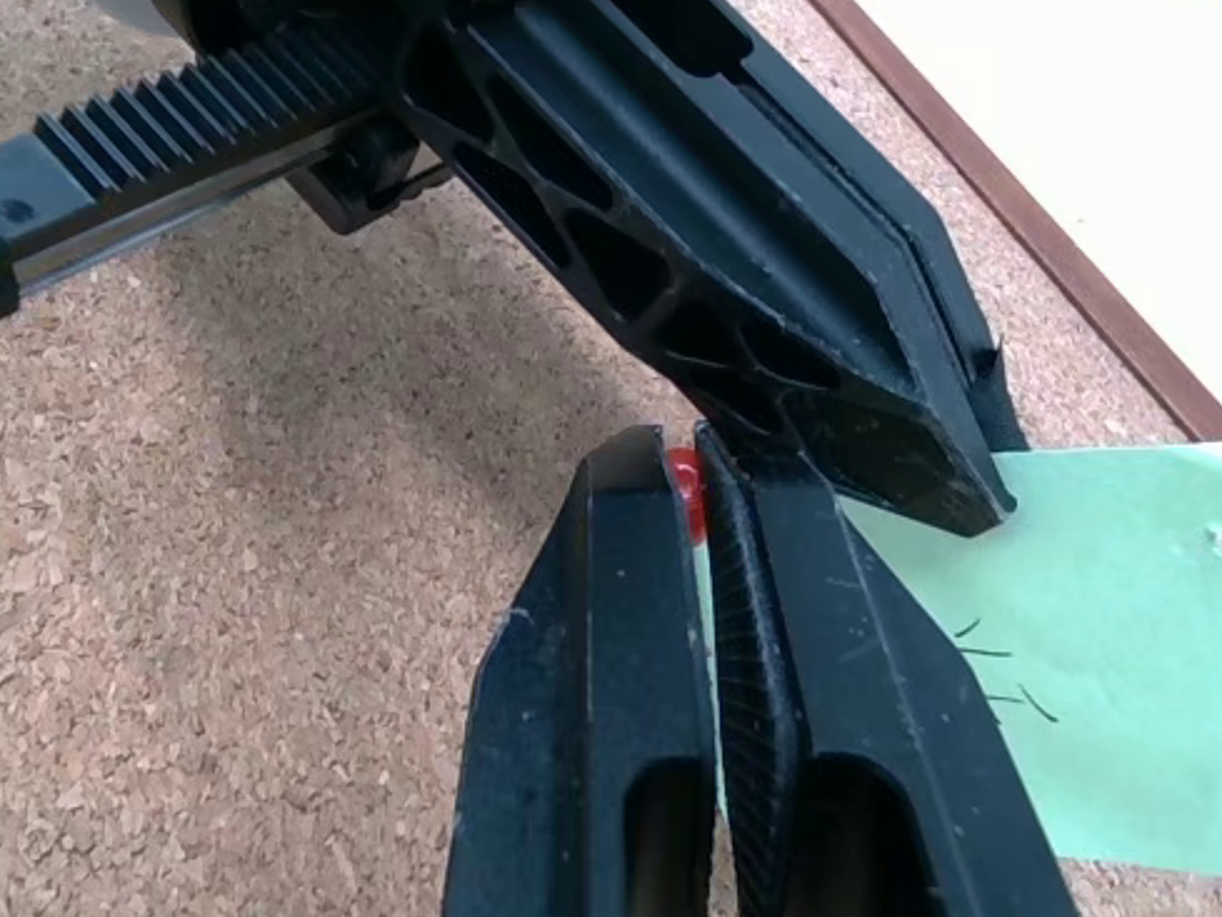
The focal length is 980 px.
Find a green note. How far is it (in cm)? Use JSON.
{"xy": [1120, 668], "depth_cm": 9.8}
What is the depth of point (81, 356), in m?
0.148
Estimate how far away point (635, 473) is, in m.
0.087
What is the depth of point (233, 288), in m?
0.165
